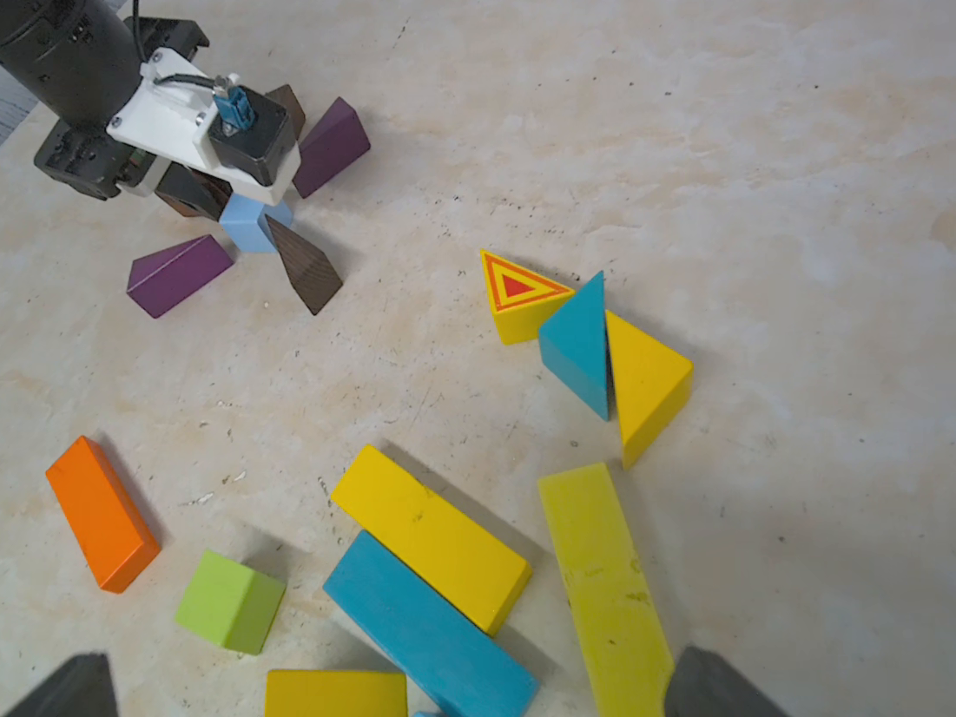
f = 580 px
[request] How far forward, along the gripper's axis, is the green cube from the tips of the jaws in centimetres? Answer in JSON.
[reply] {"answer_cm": 10.6}
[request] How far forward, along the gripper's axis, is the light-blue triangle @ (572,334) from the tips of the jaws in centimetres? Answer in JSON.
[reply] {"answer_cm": 16.0}
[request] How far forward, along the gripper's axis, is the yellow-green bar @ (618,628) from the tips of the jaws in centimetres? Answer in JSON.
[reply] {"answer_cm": 7.8}
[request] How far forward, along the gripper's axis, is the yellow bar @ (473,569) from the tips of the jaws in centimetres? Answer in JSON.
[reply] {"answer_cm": 10.5}
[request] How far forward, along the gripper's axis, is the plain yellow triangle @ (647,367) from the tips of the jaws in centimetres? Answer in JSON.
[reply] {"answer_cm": 14.0}
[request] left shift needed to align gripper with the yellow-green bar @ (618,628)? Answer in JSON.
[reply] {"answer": false}
